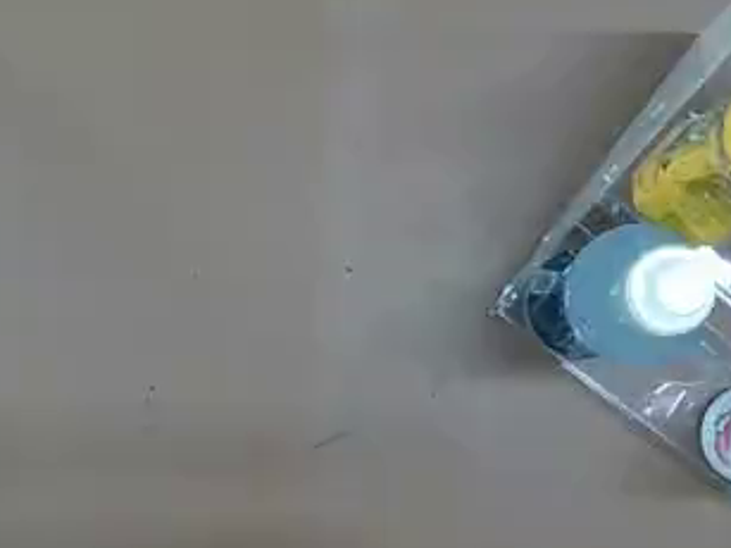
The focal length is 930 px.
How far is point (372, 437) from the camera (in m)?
0.630
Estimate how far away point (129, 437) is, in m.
0.627
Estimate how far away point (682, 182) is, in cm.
44.7
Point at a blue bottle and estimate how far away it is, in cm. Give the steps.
Position in the image: (620, 299)
Opposite edges: (620, 227), (620, 360)
Size in pixels = 360 − 227 = 133 px
Real size ≈ 6.4 cm
Distance = focal length × real size / size in pixels = 930 × 6.4 / 133 = 44.8 cm
